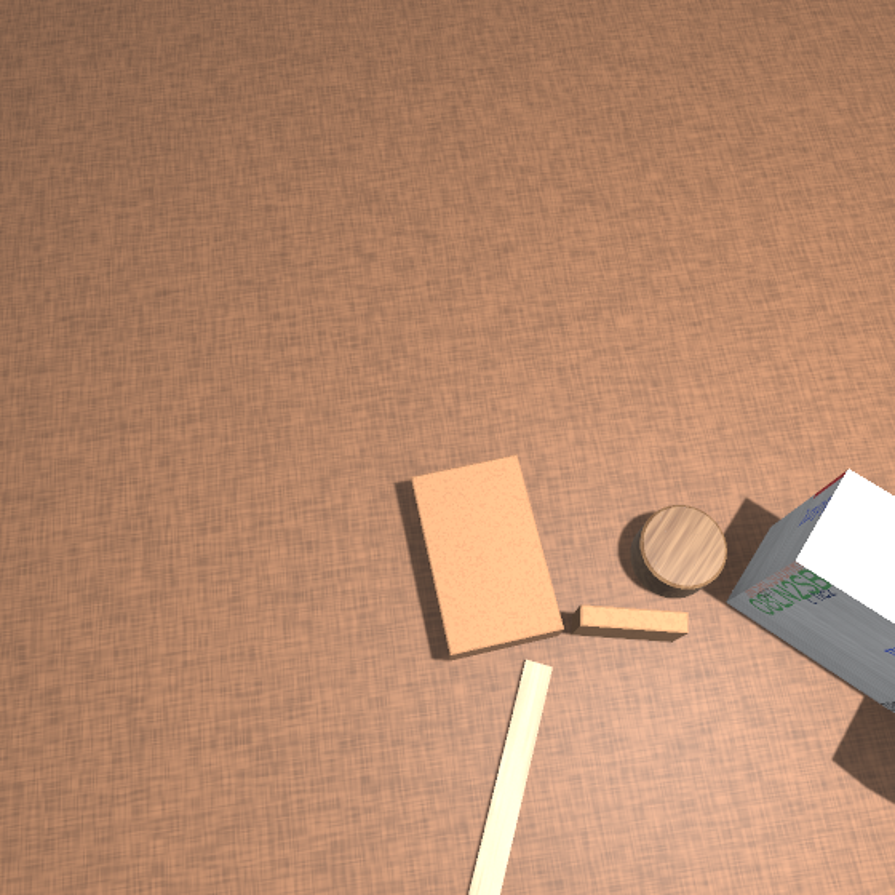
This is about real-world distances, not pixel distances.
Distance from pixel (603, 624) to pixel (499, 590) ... 5.1 centimetres
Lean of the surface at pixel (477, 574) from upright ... 90 deg
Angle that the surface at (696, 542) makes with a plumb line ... 90 deg
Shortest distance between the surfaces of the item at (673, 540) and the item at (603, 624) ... 1.2 centimetres
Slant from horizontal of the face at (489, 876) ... 0 deg
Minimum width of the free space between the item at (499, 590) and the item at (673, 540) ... 4.6 centimetres
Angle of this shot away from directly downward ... 21 deg
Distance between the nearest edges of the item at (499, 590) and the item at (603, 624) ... 0.7 centimetres
